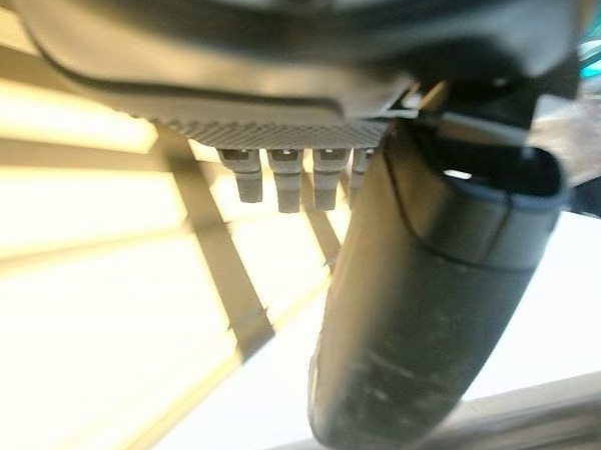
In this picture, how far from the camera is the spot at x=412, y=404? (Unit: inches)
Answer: about 2.6 inches
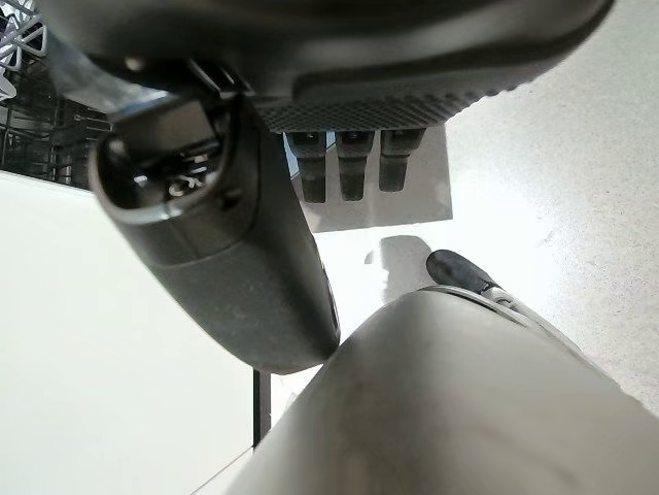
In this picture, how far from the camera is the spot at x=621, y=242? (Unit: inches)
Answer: about 20.5 inches
